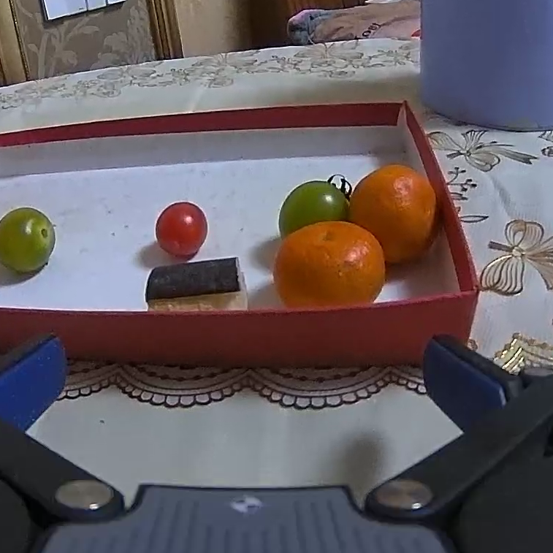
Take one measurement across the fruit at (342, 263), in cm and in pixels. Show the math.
Real size ≈ 4.3 cm
Opposite edges: (274, 265), (384, 262)
Size in pixels = √((384 - 274)² + (265 - 262)²) = 110 px
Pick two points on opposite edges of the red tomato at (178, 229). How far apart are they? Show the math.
Real size ≈ 2.5 cm
Opposite edges: (155, 229), (207, 229)
Size in pixels = 207 - 155 = 52 px
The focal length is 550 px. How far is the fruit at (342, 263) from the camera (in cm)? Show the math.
Depth = focal length × real size / size in pixels = 550 × 4.3 / 110 = 21.5 cm
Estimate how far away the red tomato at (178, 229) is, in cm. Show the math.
Depth = focal length × real size / size in pixels = 550 × 2.5 / 52 = 26.4 cm
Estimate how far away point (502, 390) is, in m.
0.088
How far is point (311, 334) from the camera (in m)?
0.180
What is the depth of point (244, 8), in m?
1.264
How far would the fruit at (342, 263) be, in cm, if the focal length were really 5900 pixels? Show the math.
Depth = focal length × real size / size in pixels = 5900 × 4.3 / 110 = 230.6 cm
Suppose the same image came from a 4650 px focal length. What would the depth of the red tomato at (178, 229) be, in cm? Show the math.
Depth = focal length × real size / size in pixels = 4650 × 2.5 / 52 = 223.6 cm
